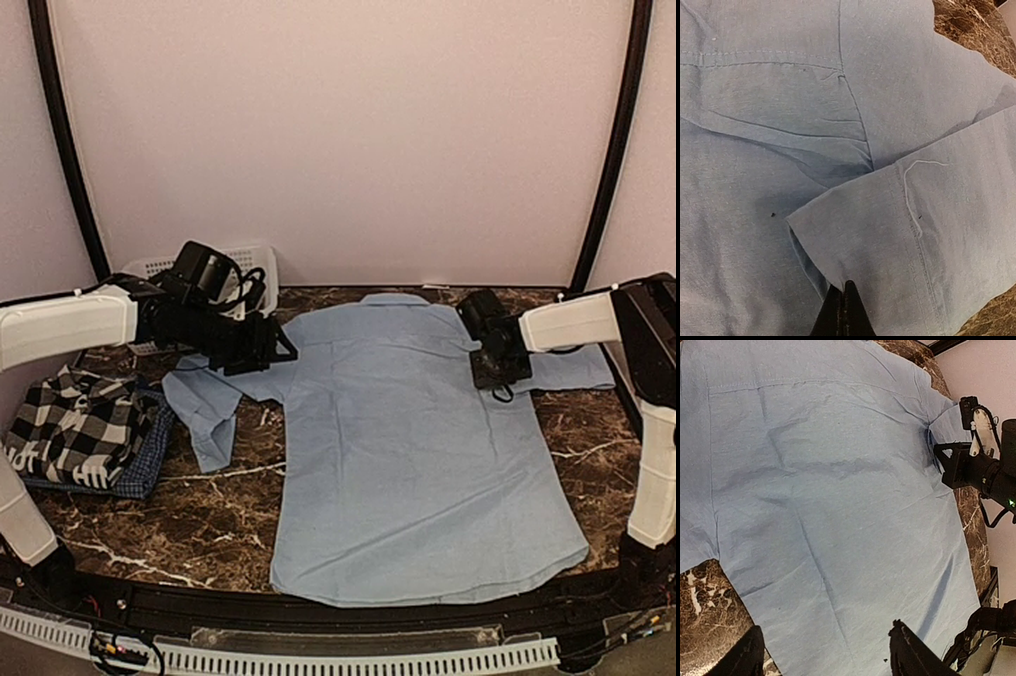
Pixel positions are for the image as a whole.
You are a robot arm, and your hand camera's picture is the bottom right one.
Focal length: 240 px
The TCP reaches the light blue shirt @ (814, 480) after a tool-frame translation of 1.2 cm left, 0.8 cm up and 19.2 cm forward.
